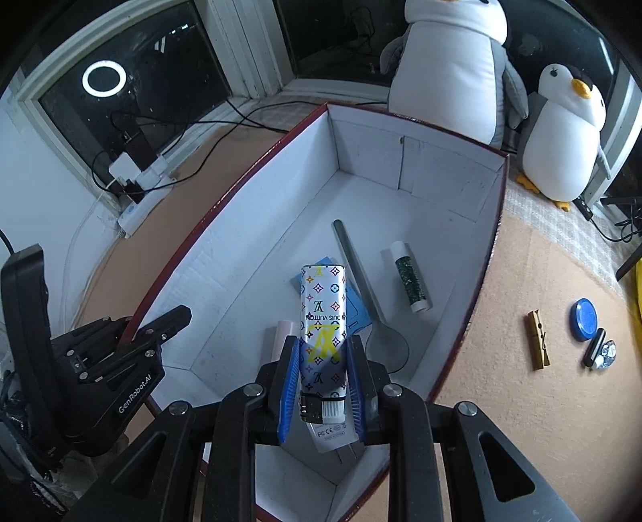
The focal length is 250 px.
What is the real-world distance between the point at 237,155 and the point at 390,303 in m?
0.338

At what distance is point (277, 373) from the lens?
8.9 cm

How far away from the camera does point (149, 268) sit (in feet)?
0.961

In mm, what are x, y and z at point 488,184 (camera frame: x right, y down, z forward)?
(162, -91, 189)

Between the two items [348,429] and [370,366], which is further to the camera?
[348,429]

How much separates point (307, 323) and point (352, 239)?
0.155m

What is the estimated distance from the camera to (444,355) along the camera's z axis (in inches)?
4.40

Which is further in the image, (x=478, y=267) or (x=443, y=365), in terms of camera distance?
(x=478, y=267)

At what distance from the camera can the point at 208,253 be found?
0.612 ft

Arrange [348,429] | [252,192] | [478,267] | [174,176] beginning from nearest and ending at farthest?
[478,267]
[348,429]
[252,192]
[174,176]

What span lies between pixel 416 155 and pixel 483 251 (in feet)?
0.447

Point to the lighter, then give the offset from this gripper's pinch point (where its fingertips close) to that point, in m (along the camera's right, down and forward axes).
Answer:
[323, 321], offset (-0.001, -0.016, -0.013)

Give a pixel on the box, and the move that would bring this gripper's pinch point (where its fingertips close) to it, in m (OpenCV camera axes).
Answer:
[487,257], offset (0.093, -0.049, -0.011)

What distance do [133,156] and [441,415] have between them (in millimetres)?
497

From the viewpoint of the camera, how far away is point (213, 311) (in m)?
0.224

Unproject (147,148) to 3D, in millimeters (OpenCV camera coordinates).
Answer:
(-303, -225, 304)

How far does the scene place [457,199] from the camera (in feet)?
0.759

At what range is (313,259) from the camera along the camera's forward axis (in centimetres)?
25.1

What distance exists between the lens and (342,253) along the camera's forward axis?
248 millimetres
